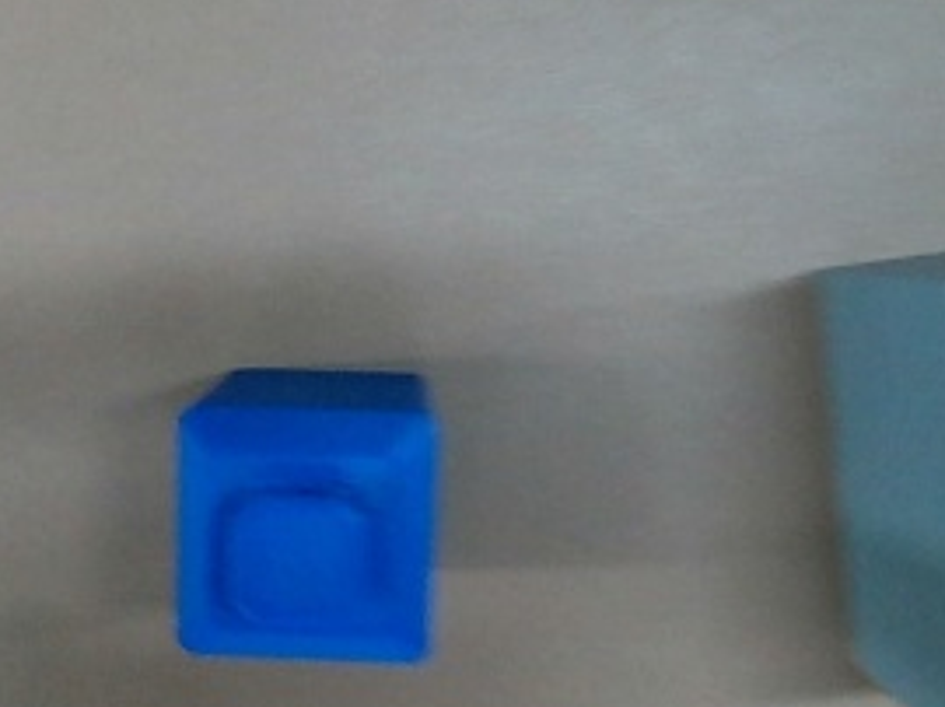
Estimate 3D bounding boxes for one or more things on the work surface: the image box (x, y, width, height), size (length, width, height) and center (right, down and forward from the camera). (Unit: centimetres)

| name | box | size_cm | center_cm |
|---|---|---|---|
| blue cube | [178, 368, 260, 294] | [4.7, 4.4, 7.1] | [-3.1, 2.8, 26.6] |

